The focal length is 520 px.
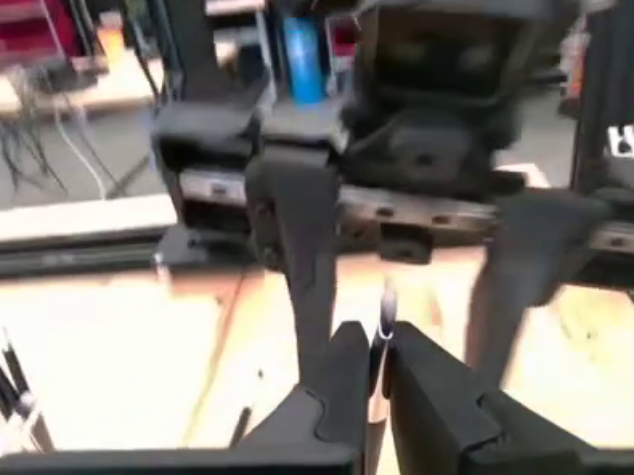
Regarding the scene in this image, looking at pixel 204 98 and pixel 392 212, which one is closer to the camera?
pixel 392 212

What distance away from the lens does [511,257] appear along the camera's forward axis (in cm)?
15.8

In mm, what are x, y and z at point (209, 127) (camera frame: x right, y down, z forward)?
(-35, -36, 175)

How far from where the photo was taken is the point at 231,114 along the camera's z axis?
0.589ft

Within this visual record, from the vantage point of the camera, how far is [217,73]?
470 mm

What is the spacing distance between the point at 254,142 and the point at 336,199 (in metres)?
0.04

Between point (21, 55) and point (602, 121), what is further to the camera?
point (21, 55)

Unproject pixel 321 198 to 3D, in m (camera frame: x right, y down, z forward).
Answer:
(0.002, -0.012, 0.165)

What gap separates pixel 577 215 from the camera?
15.6 centimetres

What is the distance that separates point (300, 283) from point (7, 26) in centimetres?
490.4

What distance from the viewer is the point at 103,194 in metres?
2.45

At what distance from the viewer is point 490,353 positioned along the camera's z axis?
147 mm

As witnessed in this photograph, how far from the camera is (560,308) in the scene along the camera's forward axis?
0.40 m

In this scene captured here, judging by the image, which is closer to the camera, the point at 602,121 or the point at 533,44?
the point at 533,44

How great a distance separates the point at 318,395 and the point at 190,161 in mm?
127

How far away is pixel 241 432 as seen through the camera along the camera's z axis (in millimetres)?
340

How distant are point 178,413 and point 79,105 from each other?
1.54m
